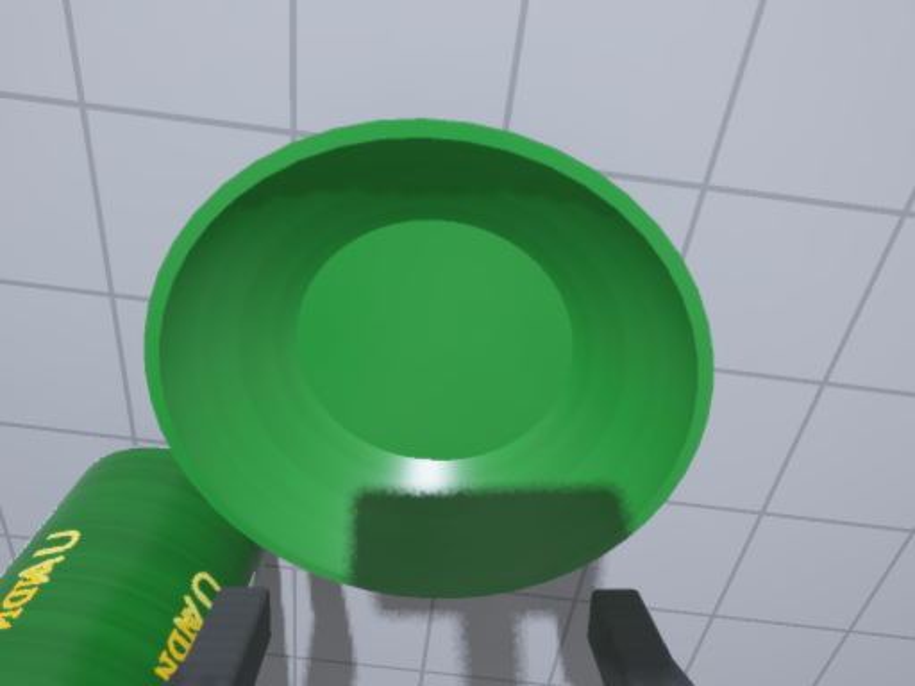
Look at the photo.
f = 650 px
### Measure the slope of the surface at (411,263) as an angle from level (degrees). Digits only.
0

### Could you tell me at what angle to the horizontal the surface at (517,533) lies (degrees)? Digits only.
47

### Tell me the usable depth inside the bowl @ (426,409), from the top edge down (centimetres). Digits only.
2

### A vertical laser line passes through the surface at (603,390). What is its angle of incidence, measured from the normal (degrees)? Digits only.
43

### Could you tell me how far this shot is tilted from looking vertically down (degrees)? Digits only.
29

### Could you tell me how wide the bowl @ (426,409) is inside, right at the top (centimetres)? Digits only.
10

